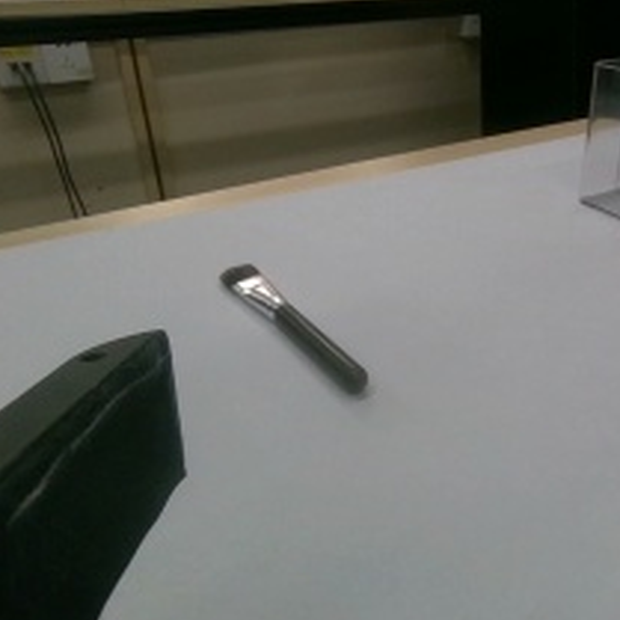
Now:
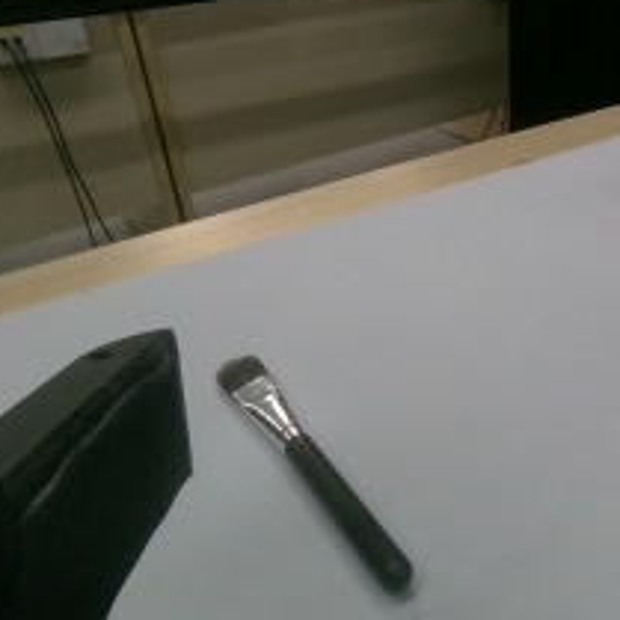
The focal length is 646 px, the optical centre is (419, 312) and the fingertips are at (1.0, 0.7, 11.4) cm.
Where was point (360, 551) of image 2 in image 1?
[327, 368]
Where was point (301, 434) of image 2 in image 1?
[285, 303]
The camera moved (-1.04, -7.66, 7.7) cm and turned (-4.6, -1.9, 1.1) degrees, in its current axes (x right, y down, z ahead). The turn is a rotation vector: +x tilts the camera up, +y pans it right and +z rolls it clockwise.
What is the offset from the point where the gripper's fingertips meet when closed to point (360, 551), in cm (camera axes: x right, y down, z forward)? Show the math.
In image 1: (327, 368)
Lens distortion: small
Corrected for the turn = (327, 368) rotated by (4.6, 1.9, -1.1) degrees = (350, 317)
Parallax in y = 317 − 551 = -234 px
Pixels from centre = 317 − 312 = 5 px
Depth = (focal length × move down − pixels from centre × move ahead) ÷ parallax = (646 × (-7.66) − 5 × 7.7) ÷ (-234) = (-4948.36 − 38.5) ÷ (-234) = -4986.86 ÷ (-234) = 21.3 cm
Right of the camera = (x − centre x) × depth ÷ focal length = (360 − 419) × 21.3 ÷ 646 = -1.9 cm
Down from the camera = (y − centre y) × depth ÷ focal length = (551 − 312) × 21.3 ÷ 646 = 7.9 cm
Offset = (right, down, depth) − fingertips = (-1.9, 7.9, 21.3) − (1.0, 0.7, 11.4) = (-2.9, 7.2, 9.9) cm
Is that point where the fingertips would close? no
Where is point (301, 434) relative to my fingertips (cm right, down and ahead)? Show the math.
In image 1: (285, 303)
Lens distortion: small
Corrected for the turn = (285, 303) rotated by (4.6, 1.9, -1.1) degrees = (306, 254)
Parallax in y = 254 − 434 = -180 px
Pixels from centre = 254 − 312 = -58 px
Depth = (focal length × move down − pixels from centre × move ahead) ÷ parallax = (646 × (-7.66) − (-58) × 7.7) ÷ (-180) = (-4948.36 − (-446.6)) ÷ (-180) = -4501.76 ÷ (-180) = 25.0 cm
Right of the camera = (x − centre x) × depth ÷ focal length = (301 − 419) × 25.0 ÷ 646 = -4.6 cm
Down from the camera = (y − centre y) × depth ÷ focal length = (434 − 312) × 25.0 ÷ 646 = 4.7 cm
Offset = (right, down, depth) − fingertips = (-4.6, 4.7, 25.0) − (1.0, 0.7, 11.4) = (-5.6, 4.0, 13.6) cm
Is that point where the fingertips would close? no
